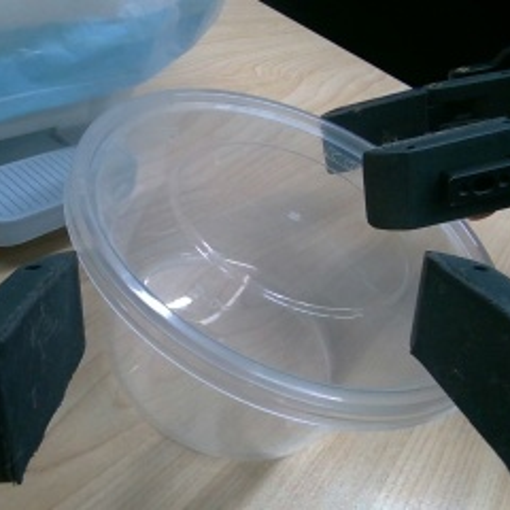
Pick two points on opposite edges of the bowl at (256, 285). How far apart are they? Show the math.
True size ~ 11.8 cm
Opposite edges: (219, 456), (305, 114)
Apparent size = sqrt((305 - 219)**2 + (456 - 114)**2) = 353 px
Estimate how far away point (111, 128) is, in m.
0.12
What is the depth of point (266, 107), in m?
0.16
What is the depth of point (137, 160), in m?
0.14
